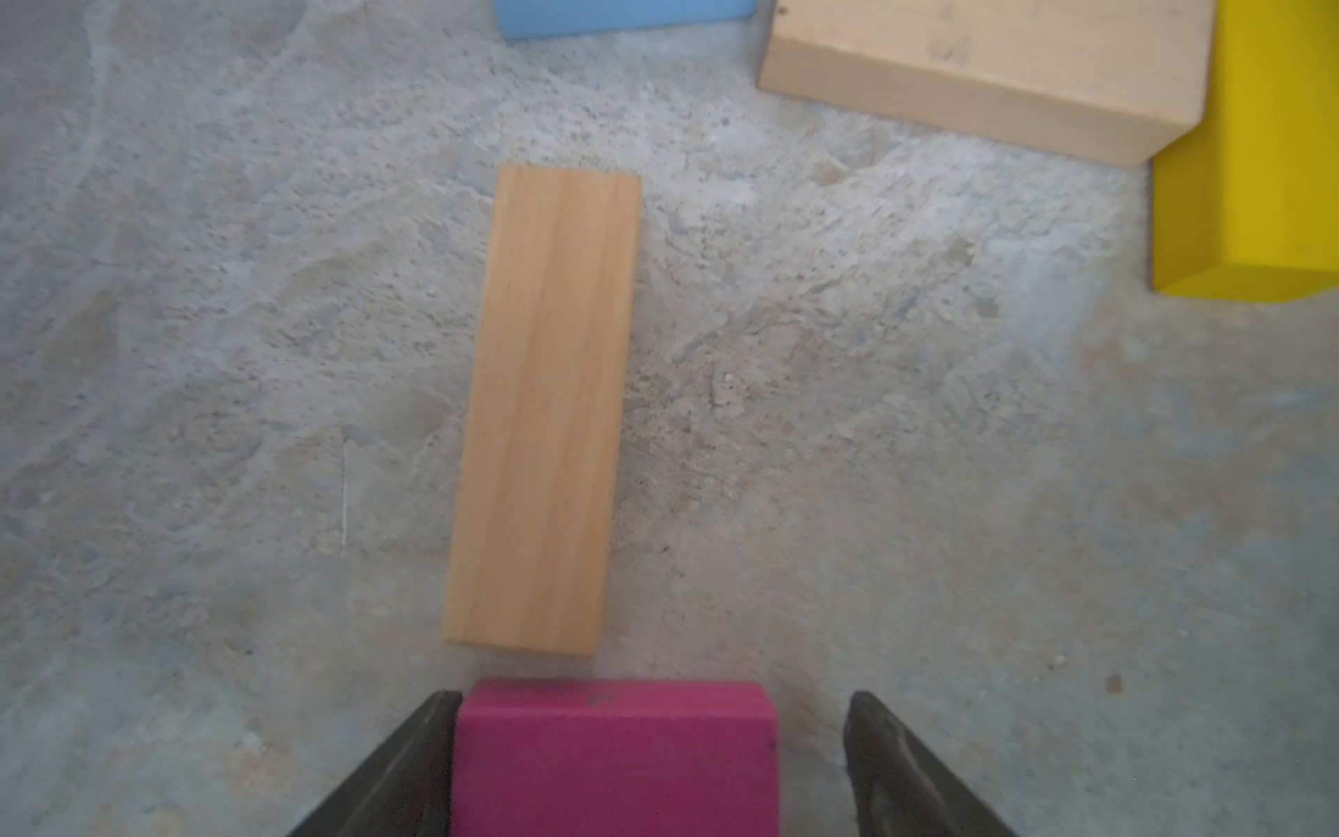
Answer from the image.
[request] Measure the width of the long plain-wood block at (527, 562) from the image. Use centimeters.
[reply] 2.9
